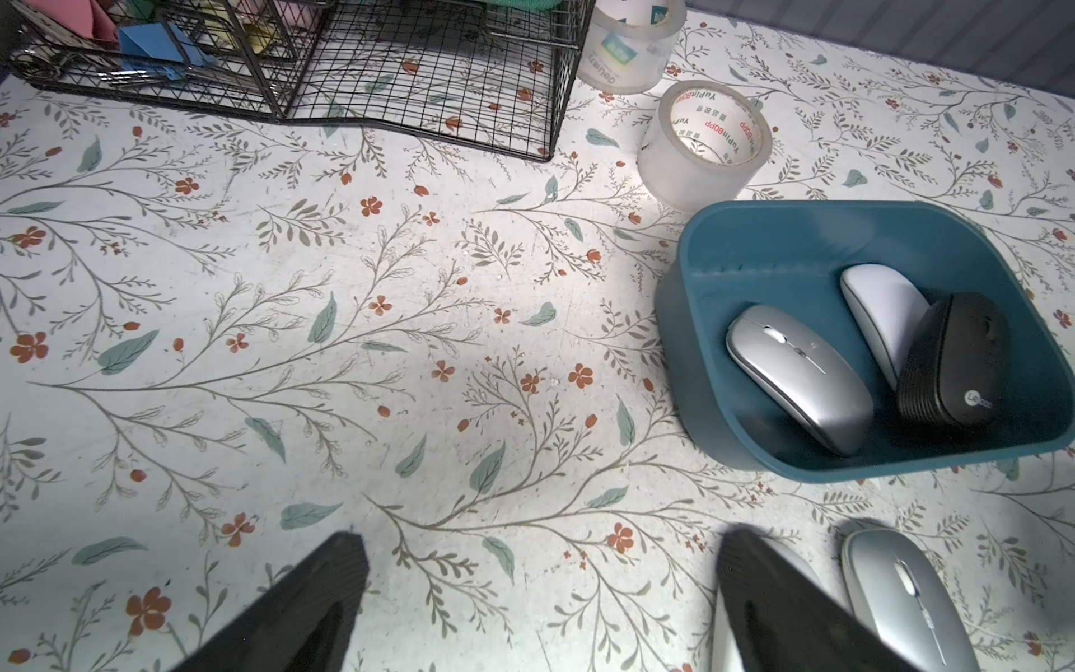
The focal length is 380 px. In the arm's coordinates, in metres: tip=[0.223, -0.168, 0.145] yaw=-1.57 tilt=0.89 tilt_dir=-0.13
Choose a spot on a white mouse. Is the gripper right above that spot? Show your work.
White mouse: at (886, 302)
Where the gripper would land: (501, 525)
Error right in the picture: about 0.287 m
Error up in the picture: about 0.143 m
Picture right, in the arm's axes = (cos(yaw), sin(yaw)) = (cos(-1.57), sin(-1.57)) = (0.001, -1.000)
Picture up, in the arm's axes = (-sin(yaw), cos(yaw)) = (1.000, 0.001)
Move = error right * picture right + error up * picture up = 0.287 * (0.001, -1.000) + 0.143 * (1.000, 0.001) = (0.143, -0.287) m
Goal = tip + move = (0.223, -0.168) + (0.143, -0.287) = (0.366, -0.455) m
Distance to move = sqrt(0.143^2 + (-0.287)^2) = 0.321 m
Lined up (within 0.02 m)? 0.321 >= 0.02, so no
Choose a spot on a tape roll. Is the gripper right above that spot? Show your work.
Tape roll: at (707, 143)
Where the gripper would land: (501, 525)
Error right in the picture: about 0.181 m
Error up in the picture: about 0.301 m
Picture right, in the arm's axes = (cos(yaw), sin(yaw)) = (cos(-1.57), sin(-1.57)) = (0.001, -1.000)
Picture up, in the arm's axes = (-sin(yaw), cos(yaw)) = (1.000, 0.001)
Move = error right * picture right + error up * picture up = 0.181 * (0.001, -1.000) + 0.301 * (1.000, 0.001) = (0.301, -0.181) m
Goal = tip + move = (0.223, -0.168) + (0.301, -0.181) = (0.524, -0.349) m
Distance to move = sqrt(0.301^2 + (-0.181)^2) = 0.351 m
Lined up (within 0.02 m)? 0.351 >= 0.02, so no
